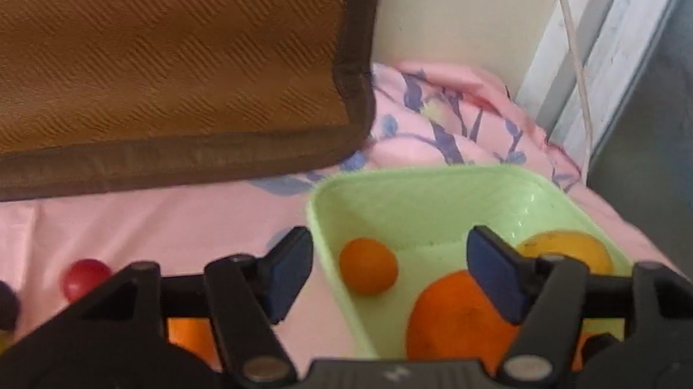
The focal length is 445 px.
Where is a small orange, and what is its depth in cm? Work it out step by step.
Position in the image: (368, 266)
Opposite edges: (368, 238), (368, 297)
Apparent size = 297 - 238 = 59 px
Actual size ≈ 3.1 cm
Depth = focal length * actual size / apparent size = 445 * 3.1 / 59 = 23.4 cm
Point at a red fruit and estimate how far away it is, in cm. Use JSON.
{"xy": [84, 277], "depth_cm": 15.6}
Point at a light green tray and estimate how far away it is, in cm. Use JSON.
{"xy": [434, 193], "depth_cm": 26.4}
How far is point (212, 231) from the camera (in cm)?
23.8
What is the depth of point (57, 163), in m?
0.23
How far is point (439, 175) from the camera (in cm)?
26.2
